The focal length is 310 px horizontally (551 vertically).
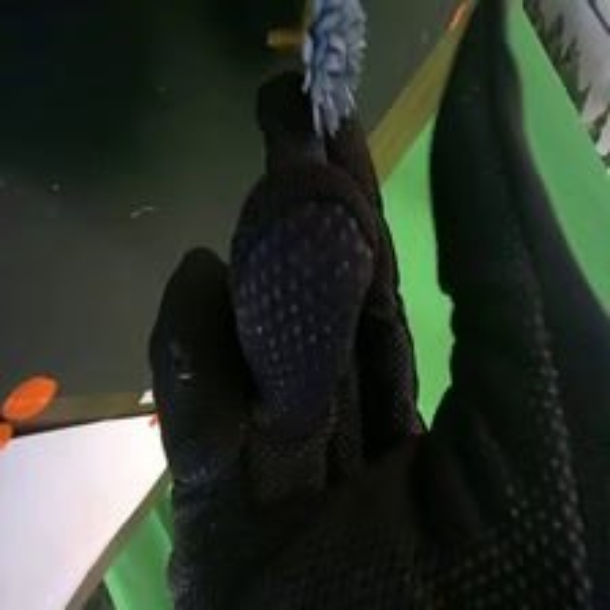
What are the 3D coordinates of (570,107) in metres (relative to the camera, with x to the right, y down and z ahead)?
(0.877, -0.367, 1.020)

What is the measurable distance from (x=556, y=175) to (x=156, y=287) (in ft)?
4.10

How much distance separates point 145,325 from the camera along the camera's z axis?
139 mm

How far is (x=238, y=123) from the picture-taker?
115 mm

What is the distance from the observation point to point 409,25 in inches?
7.32

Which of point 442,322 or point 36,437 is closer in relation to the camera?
point 36,437

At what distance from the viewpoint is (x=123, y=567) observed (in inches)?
41.85

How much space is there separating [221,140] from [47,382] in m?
0.08

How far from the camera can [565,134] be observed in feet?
3.31

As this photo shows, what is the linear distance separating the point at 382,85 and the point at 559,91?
1196 millimetres

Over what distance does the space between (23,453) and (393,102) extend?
239mm

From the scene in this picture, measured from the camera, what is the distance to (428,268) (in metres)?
1.02

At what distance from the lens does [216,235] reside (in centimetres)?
14.2

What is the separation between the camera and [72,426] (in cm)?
13.6

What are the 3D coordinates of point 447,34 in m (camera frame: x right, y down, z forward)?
(0.108, -0.117, 0.236)

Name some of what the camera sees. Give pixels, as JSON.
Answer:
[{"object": "blue flower", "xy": [333, 61]}]
